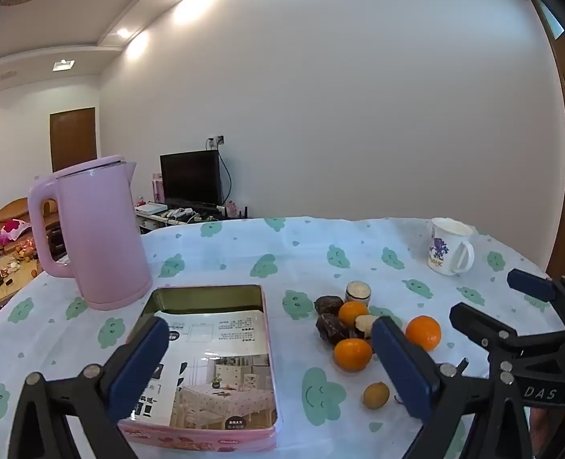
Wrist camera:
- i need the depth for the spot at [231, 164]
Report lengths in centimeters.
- Approximately 184.3 cm
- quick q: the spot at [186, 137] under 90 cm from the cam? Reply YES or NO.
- NO
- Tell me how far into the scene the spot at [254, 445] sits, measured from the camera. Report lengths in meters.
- Approximately 0.129 m
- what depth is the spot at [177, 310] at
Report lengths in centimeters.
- Approximately 30.4 cm
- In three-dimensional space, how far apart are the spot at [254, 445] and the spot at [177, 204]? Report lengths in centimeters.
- Approximately 222.6 cm
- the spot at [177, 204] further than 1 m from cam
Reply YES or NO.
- YES
